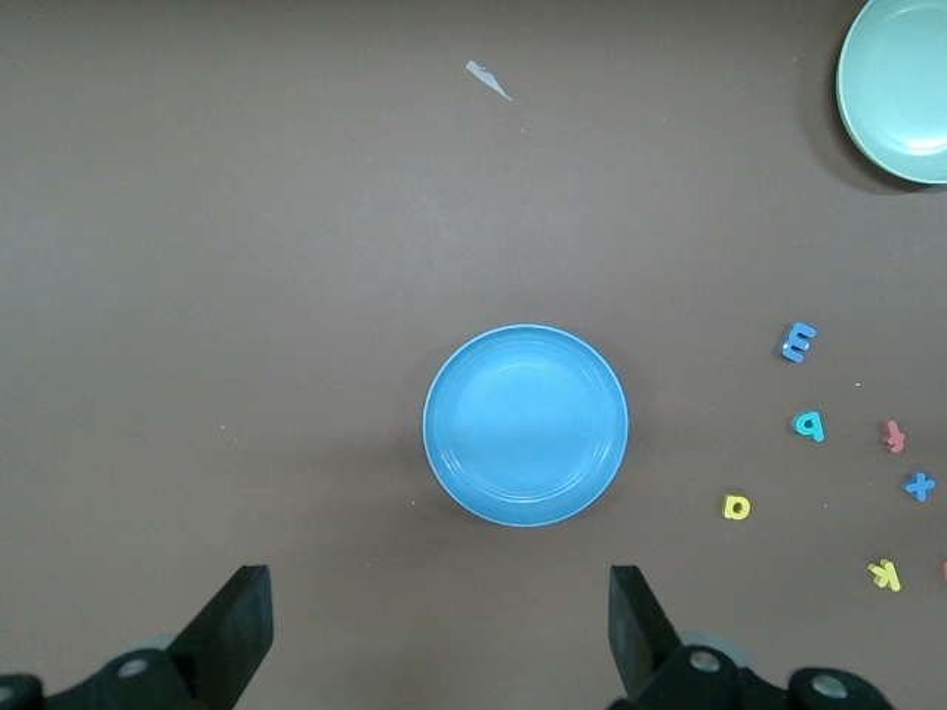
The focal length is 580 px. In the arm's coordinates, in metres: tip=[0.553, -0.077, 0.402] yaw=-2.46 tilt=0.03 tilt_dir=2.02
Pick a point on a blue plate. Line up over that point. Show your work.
Blue plate: pixel (524, 410)
Spot straight below the gripper: (470, 378)
Offset right in the picture: about 0.053 m
Offset up in the picture: about -0.033 m
Picture right, in the arm's axes = (cos(yaw), sin(yaw)) = (cos(-2.46), sin(-2.46)) = (-0.777, -0.630)
Picture up, in the arm's axes = (-sin(yaw), cos(yaw)) = (0.630, -0.777)
Move = offset right * picture right + offset up * picture up = 0.053 * (-0.777, -0.630) + (-0.033) * (0.630, -0.777) = (-0.062, -0.008) m
New position = tip + move = (0.553, -0.077) + (-0.062, -0.008) = (0.491, -0.085) m
Length of the move = sqrt((-0.062)^2 + (-0.008)^2) = 0.063 m
Lined up before the move (within 0.02 m)? 0.063 >= 0.02, so no
